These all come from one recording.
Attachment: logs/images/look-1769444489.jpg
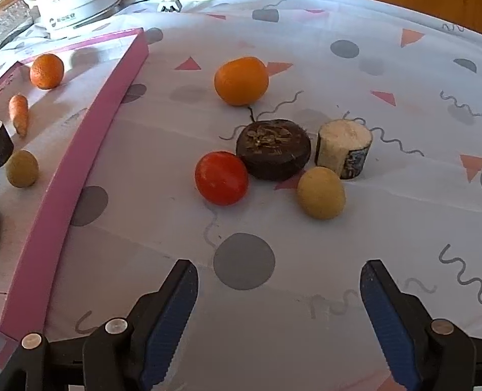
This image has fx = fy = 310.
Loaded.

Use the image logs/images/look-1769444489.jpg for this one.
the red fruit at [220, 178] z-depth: 6.4 in
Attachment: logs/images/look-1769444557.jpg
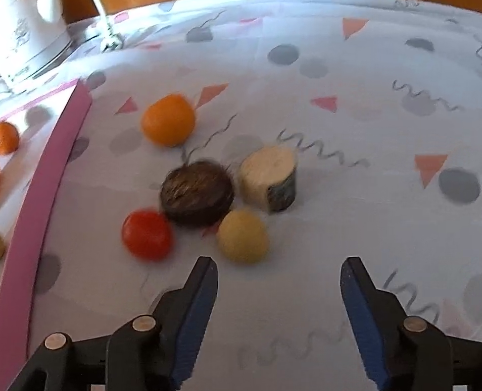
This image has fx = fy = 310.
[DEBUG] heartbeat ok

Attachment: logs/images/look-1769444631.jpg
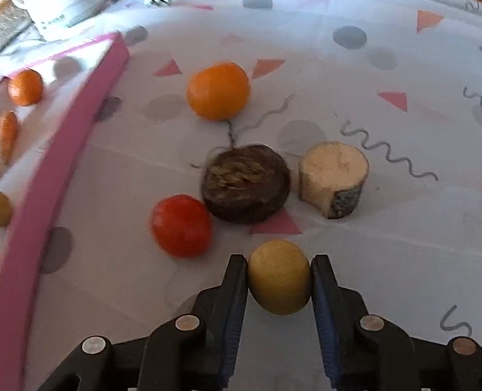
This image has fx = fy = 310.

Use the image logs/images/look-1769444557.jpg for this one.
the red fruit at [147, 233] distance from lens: 6.4 in
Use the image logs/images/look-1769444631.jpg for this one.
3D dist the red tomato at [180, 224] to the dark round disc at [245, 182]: 1.4 in
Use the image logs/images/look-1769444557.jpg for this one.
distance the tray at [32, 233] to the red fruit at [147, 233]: 3.8 in
